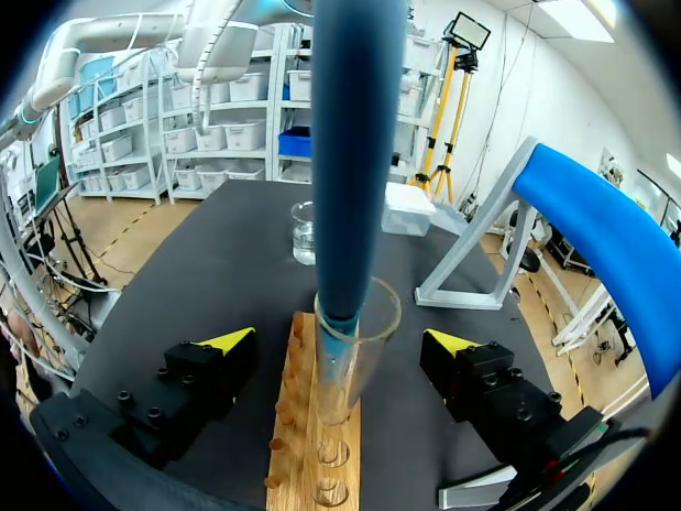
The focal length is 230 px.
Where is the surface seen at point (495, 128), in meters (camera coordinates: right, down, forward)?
(1.601, -1.300, 1.730)

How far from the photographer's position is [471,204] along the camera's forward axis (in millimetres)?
2243

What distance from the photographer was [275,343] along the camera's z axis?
0.256 meters

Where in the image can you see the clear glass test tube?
(339, 389)

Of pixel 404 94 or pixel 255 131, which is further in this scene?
pixel 255 131

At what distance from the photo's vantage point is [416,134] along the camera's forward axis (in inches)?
72.87

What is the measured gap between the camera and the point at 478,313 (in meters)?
0.321

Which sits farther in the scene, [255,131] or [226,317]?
[255,131]

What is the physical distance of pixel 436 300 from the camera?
32.0 centimetres

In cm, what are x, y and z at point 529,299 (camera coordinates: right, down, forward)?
(161.1, 38.2, 146.9)

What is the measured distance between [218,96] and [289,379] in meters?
2.050

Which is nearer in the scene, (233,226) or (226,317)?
(226,317)

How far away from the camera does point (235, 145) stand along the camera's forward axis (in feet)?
5.295

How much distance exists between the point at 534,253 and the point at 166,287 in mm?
2015

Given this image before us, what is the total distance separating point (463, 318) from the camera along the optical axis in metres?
0.311

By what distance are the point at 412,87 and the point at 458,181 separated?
1285 mm

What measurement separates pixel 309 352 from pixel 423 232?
1.158 feet

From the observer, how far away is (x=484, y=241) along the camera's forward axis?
2081 mm
